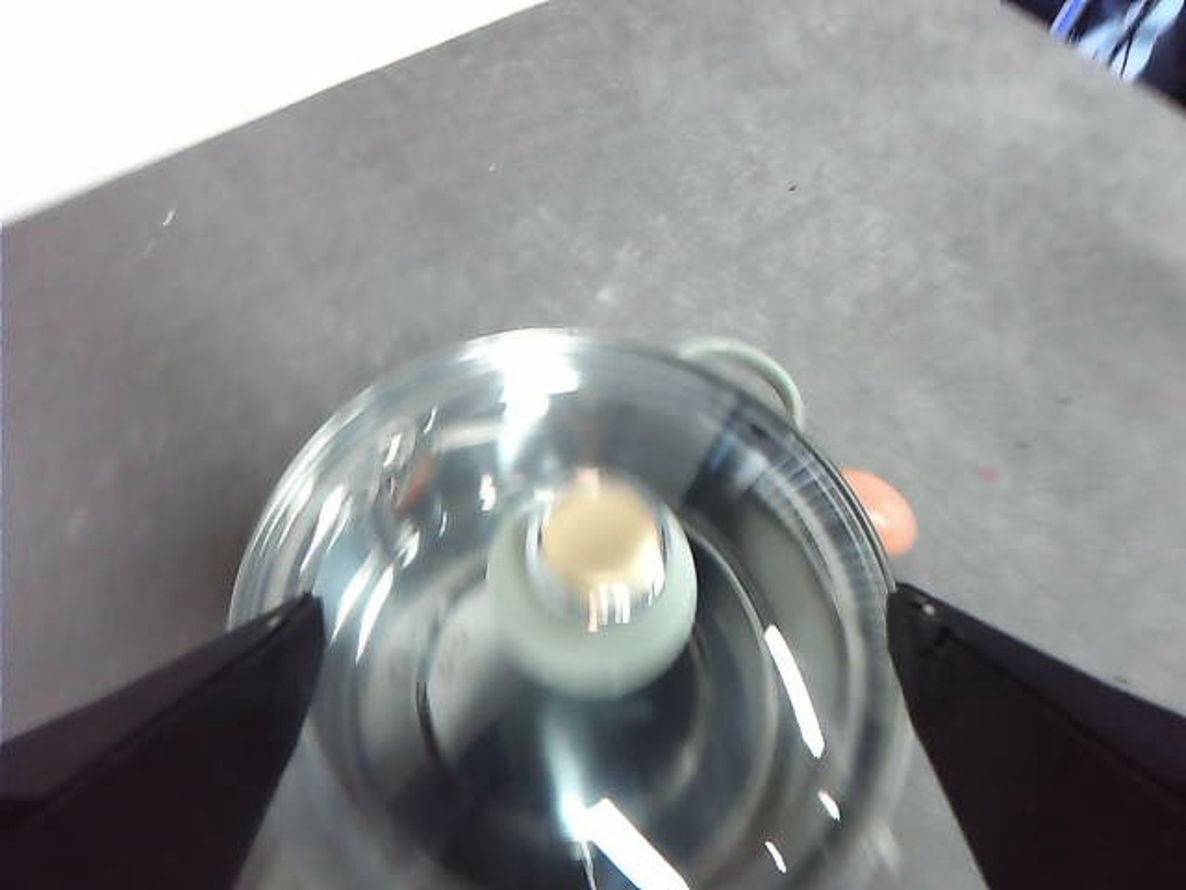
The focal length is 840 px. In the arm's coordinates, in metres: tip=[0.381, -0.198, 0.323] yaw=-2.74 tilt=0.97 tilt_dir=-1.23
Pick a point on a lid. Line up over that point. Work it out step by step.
Lid: pixel (590, 612)
Going straight down, the gripper lands at: (561, 874)
Gap right in the picture ≈ 0.004 m
Gap up in the picture ≈ 0.052 m
Picture right, in the arm's axes = (cos(yaw), sin(yaw)) = (cos(-2.74), sin(-2.74)) = (-0.920, -0.391)
Picture up, in the arm's axes = (-sin(yaw), cos(yaw)) = (0.391, -0.920)
Move = gap right × picture right + gap up × picture up = 0.004 × (-0.920, -0.391) + 0.052 × (0.391, -0.920) = (0.017, -0.049) m
New position = tip + move = (0.381, -0.198) + (0.017, -0.049) = (0.398, -0.247) m
Distance to move = √(0.017² + (-0.049)²) = 0.052 m
Lined up before moving (within 0.02 m)? 0.052 ≥ 0.02, so no
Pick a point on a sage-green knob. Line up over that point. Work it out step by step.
Sage-green knob: pixel (595, 573)
Going straight down, the gripper lands at: (561, 874)
Gap right in the picture ≈ 0.004 m
Gap up in the picture ≈ 0.061 m
Picture right, in the arm's axes = (cos(yaw), sin(yaw)) = (cos(-2.74), sin(-2.74)) = (-0.920, -0.391)
Picture up, in the arm's axes = (-sin(yaw), cos(yaw)) = (0.391, -0.920)
Move = gap right × picture right + gap up × picture up = 0.004 × (-0.920, -0.391) + 0.061 × (0.391, -0.920) = (0.020, -0.058) m
New position = tip + move = (0.381, -0.198) + (0.020, -0.058) = (0.401, -0.256) m
Distance to move = √(0.020² + (-0.058)²) = 0.061 m
Lined up before moving (within 0.02 m)? 0.061 ≥ 0.02, so no
